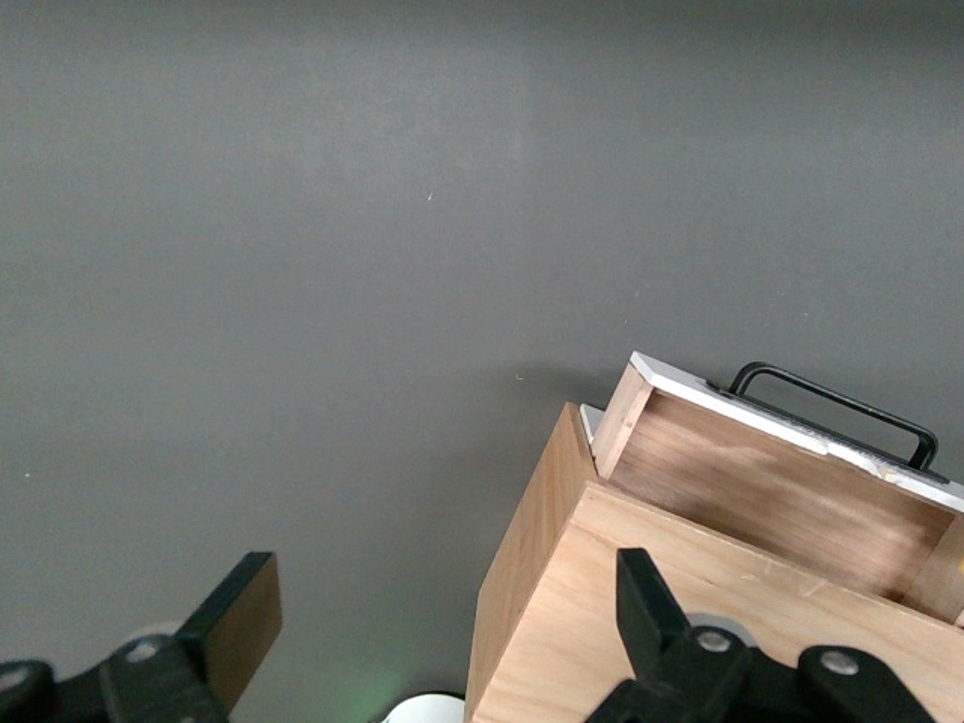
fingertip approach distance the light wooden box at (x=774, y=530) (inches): 12.2
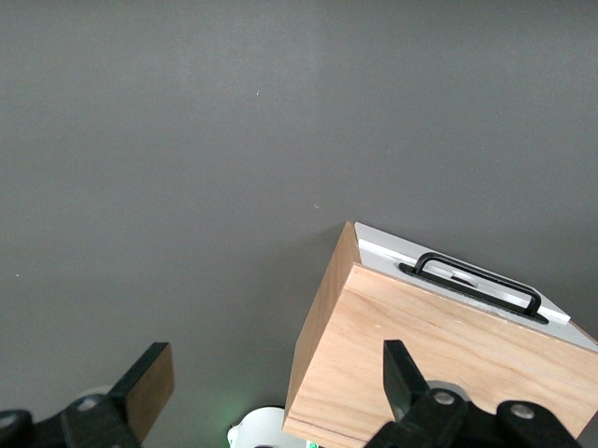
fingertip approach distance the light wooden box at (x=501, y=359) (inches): 9.7
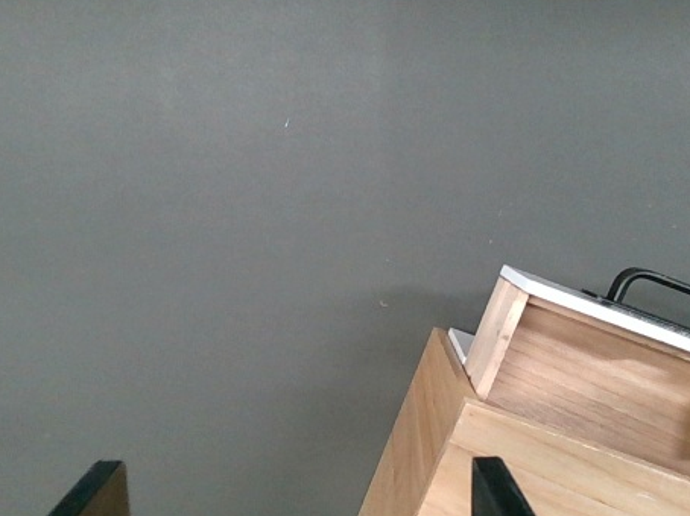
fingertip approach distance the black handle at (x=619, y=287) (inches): 14.3
